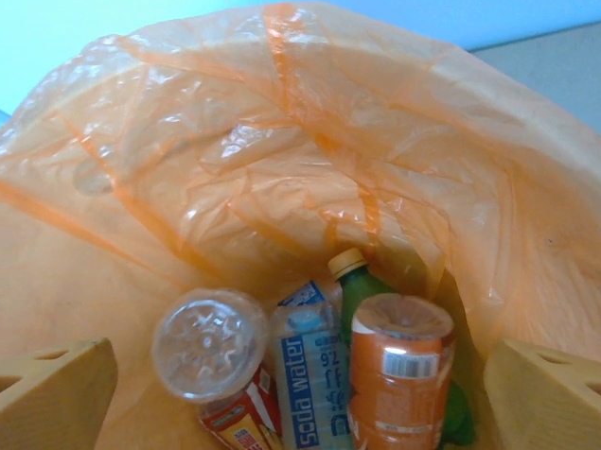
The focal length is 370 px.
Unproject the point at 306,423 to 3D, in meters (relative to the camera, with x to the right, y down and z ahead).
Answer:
(0.004, 0.141, 0.264)

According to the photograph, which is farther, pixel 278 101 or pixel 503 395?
pixel 278 101

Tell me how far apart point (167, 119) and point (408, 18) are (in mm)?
345

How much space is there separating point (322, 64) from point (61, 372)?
10.9cm

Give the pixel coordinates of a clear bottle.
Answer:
(201, 342)

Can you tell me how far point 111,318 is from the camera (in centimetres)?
23.2

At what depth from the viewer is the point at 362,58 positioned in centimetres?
11.1

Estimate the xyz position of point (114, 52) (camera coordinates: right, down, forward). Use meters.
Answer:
(-0.067, -0.063, 0.133)

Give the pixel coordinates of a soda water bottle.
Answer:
(314,385)

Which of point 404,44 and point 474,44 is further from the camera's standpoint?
point 474,44

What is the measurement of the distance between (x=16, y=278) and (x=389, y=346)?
189 mm

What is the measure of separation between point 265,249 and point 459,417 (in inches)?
7.37

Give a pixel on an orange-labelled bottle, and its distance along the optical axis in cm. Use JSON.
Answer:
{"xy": [399, 375], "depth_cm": 20.0}

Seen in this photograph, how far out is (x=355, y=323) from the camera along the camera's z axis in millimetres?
215

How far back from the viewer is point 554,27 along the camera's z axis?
414 mm

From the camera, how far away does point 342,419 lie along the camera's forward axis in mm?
263

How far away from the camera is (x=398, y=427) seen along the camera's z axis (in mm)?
208

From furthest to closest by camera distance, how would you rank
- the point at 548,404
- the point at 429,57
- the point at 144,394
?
1. the point at 144,394
2. the point at 429,57
3. the point at 548,404

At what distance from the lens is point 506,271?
0.138m

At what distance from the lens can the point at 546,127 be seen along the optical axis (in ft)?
0.284
